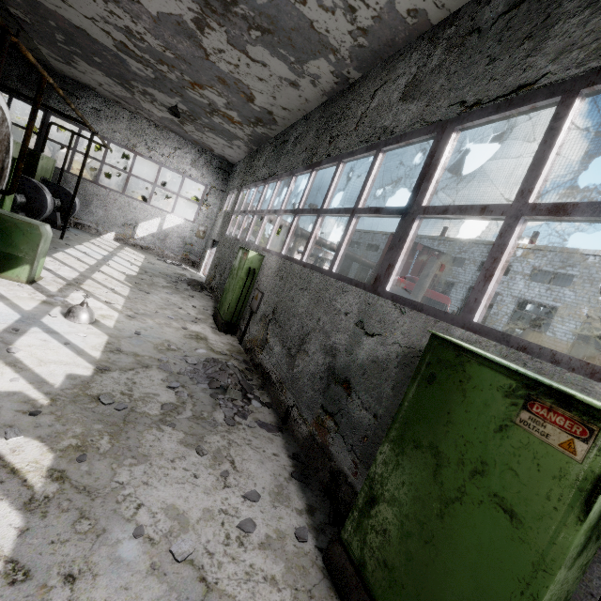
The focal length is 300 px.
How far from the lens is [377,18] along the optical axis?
5047 mm

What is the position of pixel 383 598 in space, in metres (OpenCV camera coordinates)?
(0.65, 2.33, 2.35)

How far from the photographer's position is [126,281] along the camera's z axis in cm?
998

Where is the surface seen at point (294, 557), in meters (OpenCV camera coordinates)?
(-0.06, 2.45, 2.87)

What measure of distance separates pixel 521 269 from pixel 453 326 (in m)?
28.0

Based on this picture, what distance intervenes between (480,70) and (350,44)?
3.26 m

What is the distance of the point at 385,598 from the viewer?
91.9 inches

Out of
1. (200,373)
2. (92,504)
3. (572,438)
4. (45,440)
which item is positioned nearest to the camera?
(572,438)

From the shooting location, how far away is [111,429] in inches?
139

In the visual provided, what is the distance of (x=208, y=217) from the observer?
18.9 metres

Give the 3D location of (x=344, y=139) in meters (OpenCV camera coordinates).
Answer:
(0.93, -3.42, 6.38)

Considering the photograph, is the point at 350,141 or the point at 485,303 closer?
the point at 485,303

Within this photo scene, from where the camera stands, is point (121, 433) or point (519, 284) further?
point (519, 284)

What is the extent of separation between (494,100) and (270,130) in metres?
9.53

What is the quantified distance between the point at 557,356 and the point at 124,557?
3.66m

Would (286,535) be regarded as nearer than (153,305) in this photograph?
Yes

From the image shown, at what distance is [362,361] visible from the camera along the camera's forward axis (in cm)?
399

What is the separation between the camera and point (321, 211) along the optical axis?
6395mm

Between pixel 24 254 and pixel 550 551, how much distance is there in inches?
359

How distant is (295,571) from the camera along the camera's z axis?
274cm

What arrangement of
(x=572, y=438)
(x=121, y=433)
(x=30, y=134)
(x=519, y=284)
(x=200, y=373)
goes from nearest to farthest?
(x=572, y=438) < (x=121, y=433) < (x=200, y=373) < (x=30, y=134) < (x=519, y=284)

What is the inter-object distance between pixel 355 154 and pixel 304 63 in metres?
2.94

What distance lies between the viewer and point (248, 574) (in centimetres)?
256
